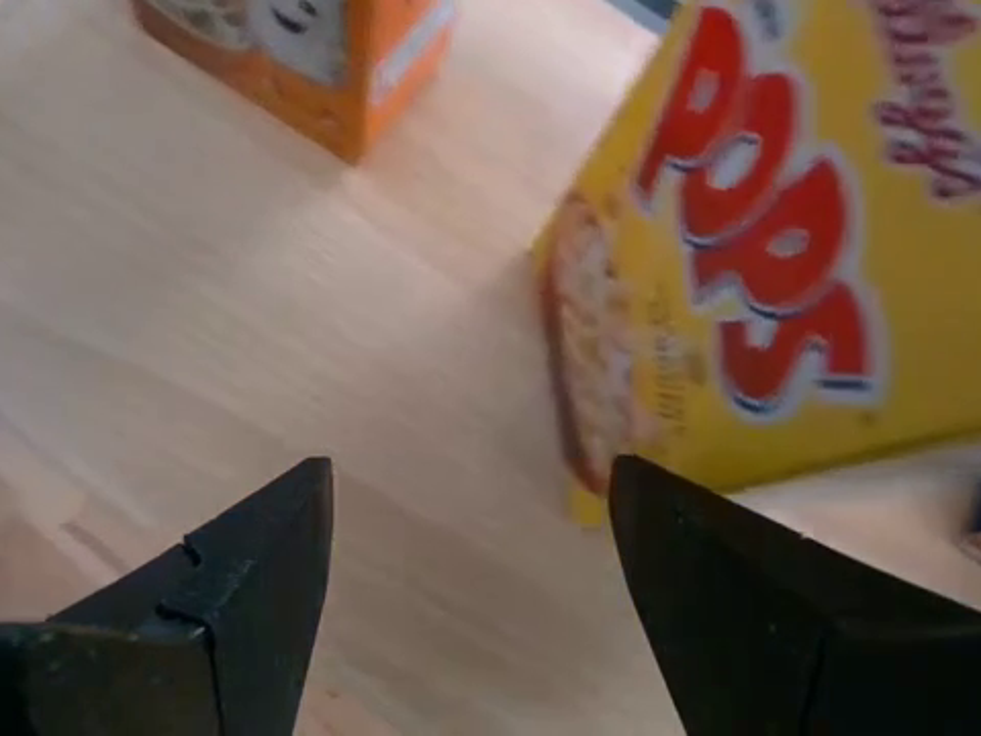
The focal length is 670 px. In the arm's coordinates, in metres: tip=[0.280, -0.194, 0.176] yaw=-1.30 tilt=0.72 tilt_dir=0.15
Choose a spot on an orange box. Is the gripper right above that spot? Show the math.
Orange box: pixel (330, 60)
Spot straight below the gripper: (445, 515)
Error right in the image ≈ -0.029 m
Error up in the image ≈ 0.089 m
Image right, in the arm's axes = (cos(yaw), sin(yaw)) = (cos(-1.30), sin(-1.30)) = (0.267, -0.964)
Image up, in the arm's axes = (-sin(yaw), cos(yaw)) = (0.964, 0.267)
Move = error right × image right + error up × image up = -0.029 × (0.267, -0.964) + 0.089 × (0.964, 0.267) = (0.078, 0.052) m
New position = tip + move = (0.280, -0.194) + (0.078, 0.052) = (0.358, -0.142) m
Distance to move = √(0.078² + 0.052²) = 0.094 m
Lined up (within 0.02 m)? 0.094 ≥ 0.02, so no
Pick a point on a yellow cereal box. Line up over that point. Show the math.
Yellow cereal box: pixel (798, 254)
Spot straight below the gripper: (445, 515)
Error right in the image ≈ 0.030 m
Error up in the image ≈ 0.020 m
Image right, in the arm's axes = (cos(yaw), sin(yaw)) = (cos(-1.30), sin(-1.30)) = (0.267, -0.964)
Image up, in the arm's axes = (-sin(yaw), cos(yaw)) = (0.964, 0.267)
Move = error right × image right + error up × image up = 0.030 × (0.267, -0.964) + 0.020 × (0.964, 0.267) = (0.027, -0.024) m
New position = tip + move = (0.280, -0.194) + (0.027, -0.024) = (0.307, -0.218) m
Distance to move = √(0.027² + (-0.024)²) = 0.036 m
Lined up already (within 0.02 m)? 0.036 ≥ 0.02, so no
